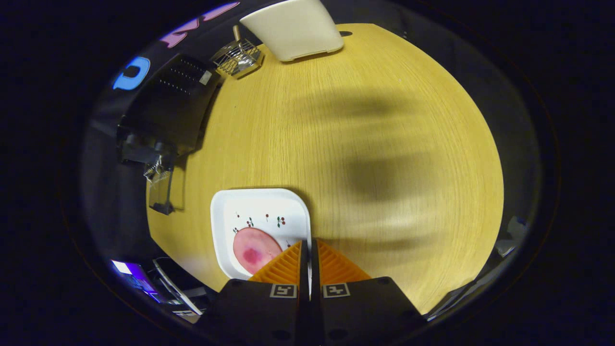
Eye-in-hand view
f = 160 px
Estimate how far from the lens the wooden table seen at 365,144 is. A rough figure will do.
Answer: 15 cm
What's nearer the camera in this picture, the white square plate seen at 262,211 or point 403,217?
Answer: point 403,217
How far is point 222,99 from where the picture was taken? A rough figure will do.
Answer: 25 cm
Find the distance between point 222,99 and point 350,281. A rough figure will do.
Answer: 38 cm
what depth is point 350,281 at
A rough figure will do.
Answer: 7 cm
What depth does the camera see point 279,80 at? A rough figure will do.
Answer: 20 cm
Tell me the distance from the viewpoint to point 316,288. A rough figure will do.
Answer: 7 cm
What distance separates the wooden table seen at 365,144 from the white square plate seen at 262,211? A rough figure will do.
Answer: 14 cm
